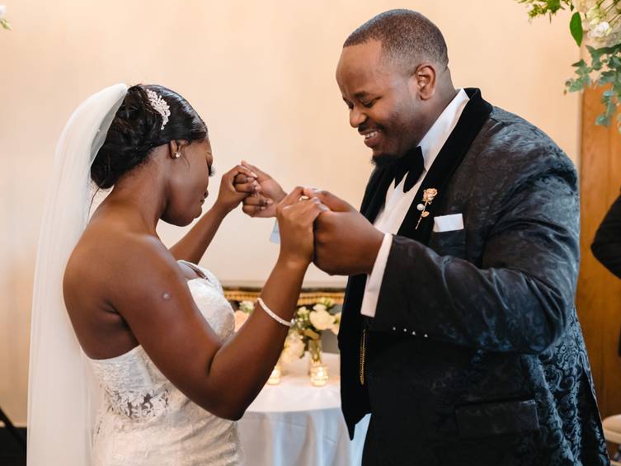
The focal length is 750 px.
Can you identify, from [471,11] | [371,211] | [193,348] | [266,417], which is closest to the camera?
[193,348]

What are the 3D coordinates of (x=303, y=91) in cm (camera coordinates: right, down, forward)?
(-5, -99, 525)

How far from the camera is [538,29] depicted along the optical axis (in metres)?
5.09

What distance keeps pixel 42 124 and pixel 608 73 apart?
418 centimetres

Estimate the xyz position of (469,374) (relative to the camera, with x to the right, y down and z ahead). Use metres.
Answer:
(0.34, 0.30, 1.62)

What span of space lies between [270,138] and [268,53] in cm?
59

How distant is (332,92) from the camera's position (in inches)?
206

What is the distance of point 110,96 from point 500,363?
3.88 feet

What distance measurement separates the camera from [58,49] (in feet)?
17.4

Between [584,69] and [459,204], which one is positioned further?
[584,69]

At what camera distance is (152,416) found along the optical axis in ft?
6.40

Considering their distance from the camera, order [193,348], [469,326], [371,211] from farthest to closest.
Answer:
1. [371,211]
2. [193,348]
3. [469,326]

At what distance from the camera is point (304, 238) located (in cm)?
158

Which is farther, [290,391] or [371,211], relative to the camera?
[290,391]

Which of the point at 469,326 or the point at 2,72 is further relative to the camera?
the point at 2,72

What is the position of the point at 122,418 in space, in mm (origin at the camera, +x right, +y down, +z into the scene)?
(-501, 495, 1988)

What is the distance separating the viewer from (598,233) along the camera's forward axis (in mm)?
3958

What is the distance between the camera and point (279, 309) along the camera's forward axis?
168cm

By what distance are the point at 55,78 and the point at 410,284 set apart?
4.50 metres

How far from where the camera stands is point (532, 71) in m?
5.12

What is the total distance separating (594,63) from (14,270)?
4412 millimetres

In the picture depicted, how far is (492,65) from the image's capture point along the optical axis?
5.13m

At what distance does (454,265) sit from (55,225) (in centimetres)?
116
